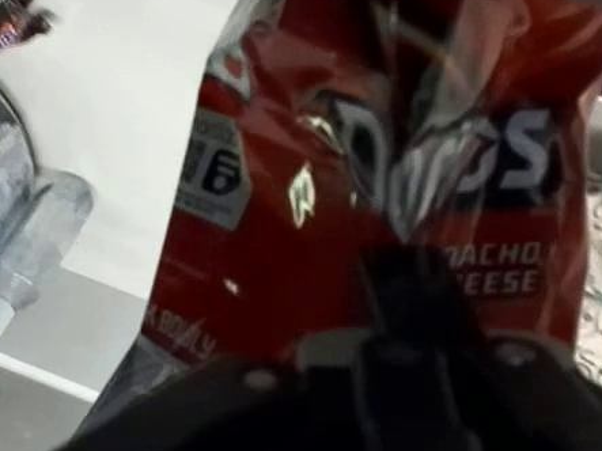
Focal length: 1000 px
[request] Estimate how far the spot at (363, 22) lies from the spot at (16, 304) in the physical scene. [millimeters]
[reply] about 596 mm
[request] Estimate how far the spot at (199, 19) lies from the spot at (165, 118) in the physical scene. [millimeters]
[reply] about 98 mm
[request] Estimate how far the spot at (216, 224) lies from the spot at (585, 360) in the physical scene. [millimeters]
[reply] about 524 mm
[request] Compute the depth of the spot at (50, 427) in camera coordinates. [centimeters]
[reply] about 84.1 cm
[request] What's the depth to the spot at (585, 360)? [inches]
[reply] about 25.6 in
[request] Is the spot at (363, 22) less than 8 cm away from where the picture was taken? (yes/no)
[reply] no
